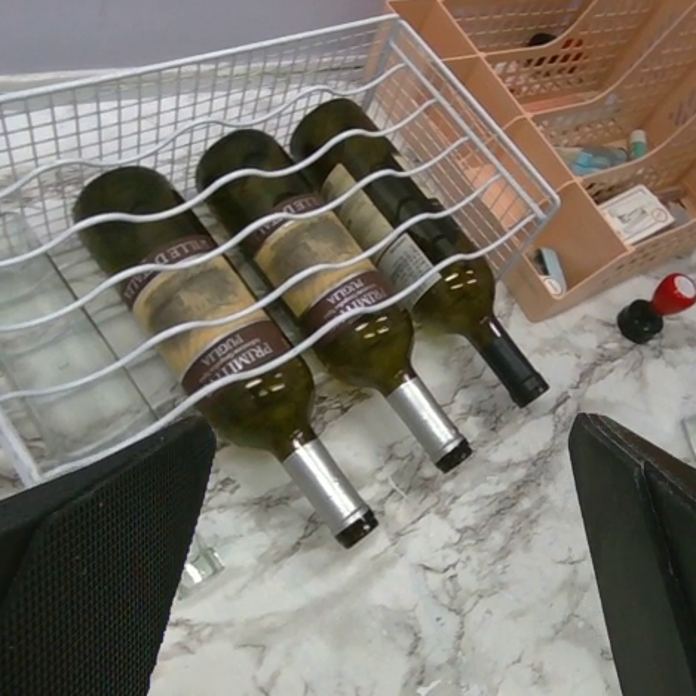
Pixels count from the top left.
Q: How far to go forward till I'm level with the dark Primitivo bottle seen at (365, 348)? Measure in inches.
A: About 8.0in
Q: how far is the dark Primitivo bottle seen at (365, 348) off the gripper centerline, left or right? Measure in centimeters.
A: Left: 2.9cm
